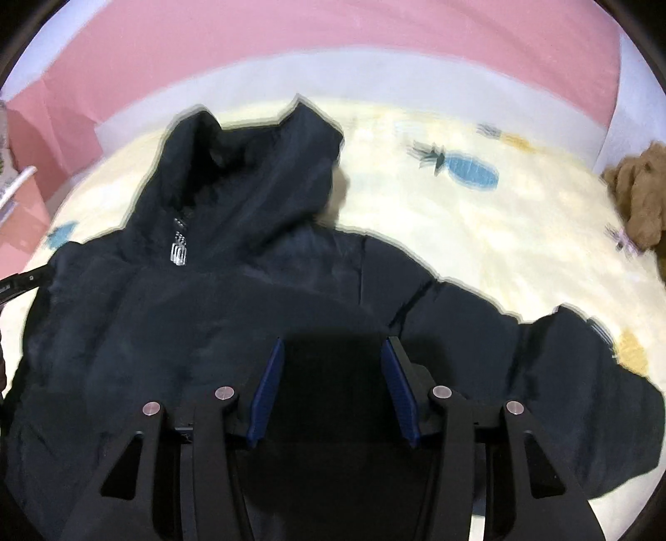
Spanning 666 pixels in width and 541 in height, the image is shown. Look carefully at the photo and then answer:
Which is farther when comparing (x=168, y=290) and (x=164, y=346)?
(x=168, y=290)

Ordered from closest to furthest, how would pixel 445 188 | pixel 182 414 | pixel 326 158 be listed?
pixel 182 414 < pixel 326 158 < pixel 445 188

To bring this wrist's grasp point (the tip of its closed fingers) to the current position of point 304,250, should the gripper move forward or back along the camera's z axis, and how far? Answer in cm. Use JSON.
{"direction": "forward", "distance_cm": 7.1}

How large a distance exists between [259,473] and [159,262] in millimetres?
207

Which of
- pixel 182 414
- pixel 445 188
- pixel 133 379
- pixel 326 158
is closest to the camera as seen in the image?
pixel 182 414

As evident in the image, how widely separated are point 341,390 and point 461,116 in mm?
659

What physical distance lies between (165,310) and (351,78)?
0.59 meters

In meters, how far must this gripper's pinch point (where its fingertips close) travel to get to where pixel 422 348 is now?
0.06

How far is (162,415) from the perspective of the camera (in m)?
0.06

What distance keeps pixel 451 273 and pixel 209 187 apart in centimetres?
31.1

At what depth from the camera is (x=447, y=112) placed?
47.3 cm

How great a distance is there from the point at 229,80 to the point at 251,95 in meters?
0.08

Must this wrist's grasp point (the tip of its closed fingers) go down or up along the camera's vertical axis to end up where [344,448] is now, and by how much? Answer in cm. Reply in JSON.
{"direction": "down", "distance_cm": 3.3}

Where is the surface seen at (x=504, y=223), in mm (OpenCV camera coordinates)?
(236, -77, 285)

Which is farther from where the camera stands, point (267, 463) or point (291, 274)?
point (291, 274)

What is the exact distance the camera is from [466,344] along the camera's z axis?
0.466ft

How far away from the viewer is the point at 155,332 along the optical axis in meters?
0.14

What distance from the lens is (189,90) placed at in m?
0.47

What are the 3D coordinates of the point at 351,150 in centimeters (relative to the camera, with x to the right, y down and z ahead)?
(3.5, -21.7, 39.0)

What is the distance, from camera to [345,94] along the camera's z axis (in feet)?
1.59

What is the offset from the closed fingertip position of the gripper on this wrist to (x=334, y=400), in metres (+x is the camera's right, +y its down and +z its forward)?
(0.001, 0.016, -0.027)

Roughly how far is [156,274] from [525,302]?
343mm

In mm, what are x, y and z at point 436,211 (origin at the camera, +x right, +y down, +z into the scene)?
(132, -86, 294)

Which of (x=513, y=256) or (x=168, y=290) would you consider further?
(x=513, y=256)

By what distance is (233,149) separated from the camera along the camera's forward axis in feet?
1.05

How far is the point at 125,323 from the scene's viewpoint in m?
0.14

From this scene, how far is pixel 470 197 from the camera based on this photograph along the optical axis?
1.042ft
